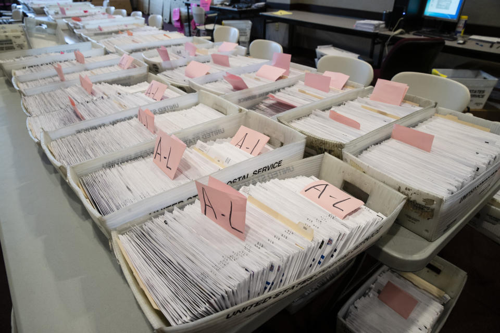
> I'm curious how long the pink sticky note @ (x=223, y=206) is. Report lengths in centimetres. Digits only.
14.0
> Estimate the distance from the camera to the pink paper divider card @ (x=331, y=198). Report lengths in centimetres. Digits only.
76.3
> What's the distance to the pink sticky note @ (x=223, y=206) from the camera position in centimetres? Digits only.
65.8
